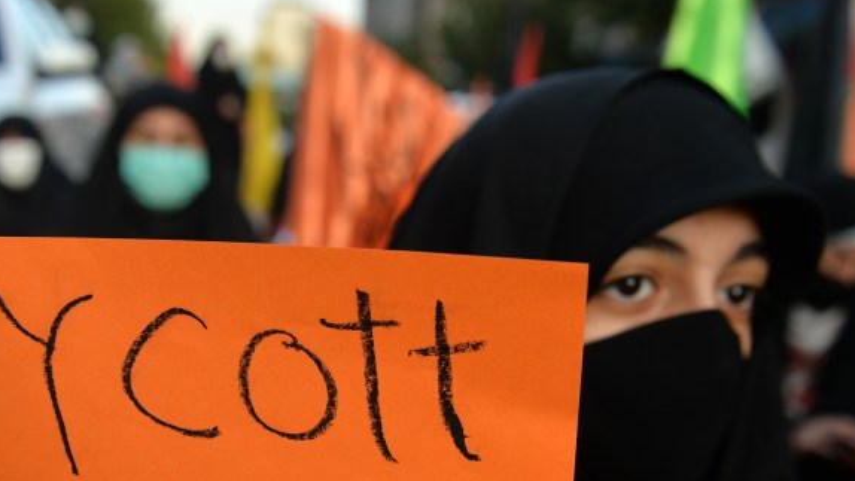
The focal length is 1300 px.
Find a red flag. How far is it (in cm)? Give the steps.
Location: (362, 142)
Edges: (338, 246), (383, 46)
Span in pixels = √((383 − 338)² + (246 − 46)²) = 205 px
True span ≈ 43.3 cm
Depth = focal length × true span / span in pixels = 1300 × 43.3 / 205 = 274.6 cm
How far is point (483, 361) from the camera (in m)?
1.06
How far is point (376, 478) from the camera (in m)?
1.08
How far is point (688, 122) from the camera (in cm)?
131.4
